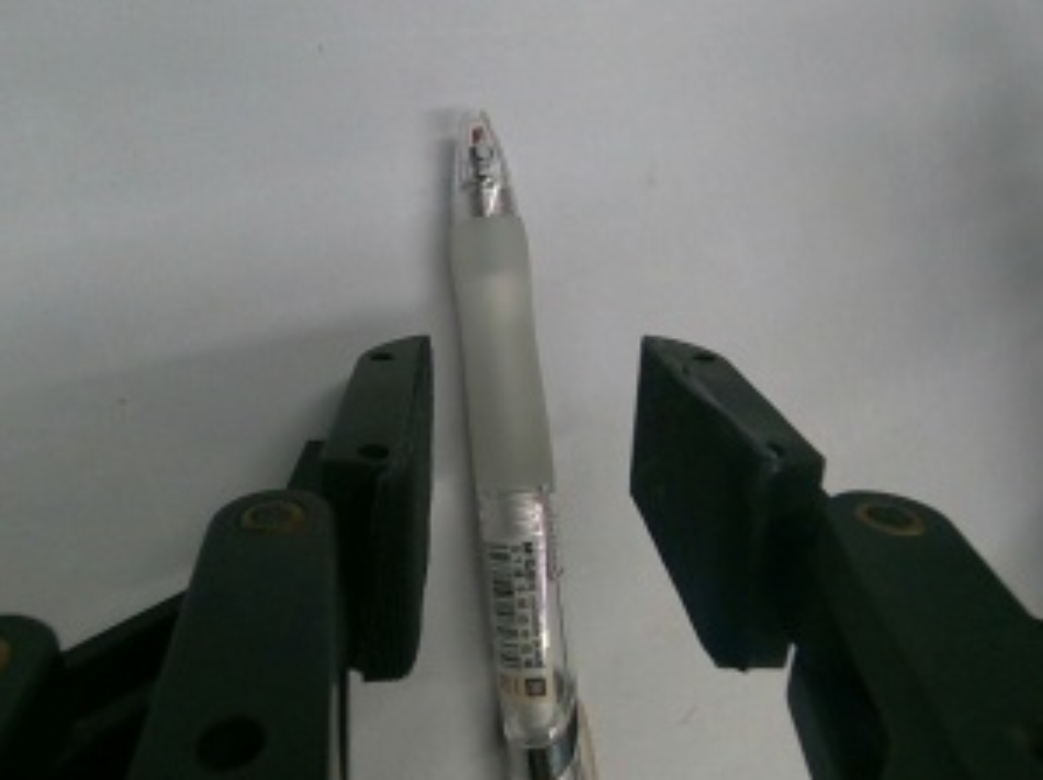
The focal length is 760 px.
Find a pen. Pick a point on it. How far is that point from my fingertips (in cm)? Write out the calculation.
Where the fingertips would meet: at (551, 439), depth ~ 11.2 cm
Pen: at (509, 501), depth ~ 10.6 cm
Forward = object depth - fingertip depth = 10.6 - 11.2 = -0.6 cm
Right of the fingertips ~ -0.7 cm
Down from the fingertips ~ 0.8 cm
Total distance = sqrt(forward**2 + right**2 + down**2) = sqrt((-0.6)**2 + (-0.7)**2 + 0.8**2) = 1.2 cm
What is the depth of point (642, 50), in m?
0.132
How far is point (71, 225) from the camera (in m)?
0.081
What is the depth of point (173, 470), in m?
0.086
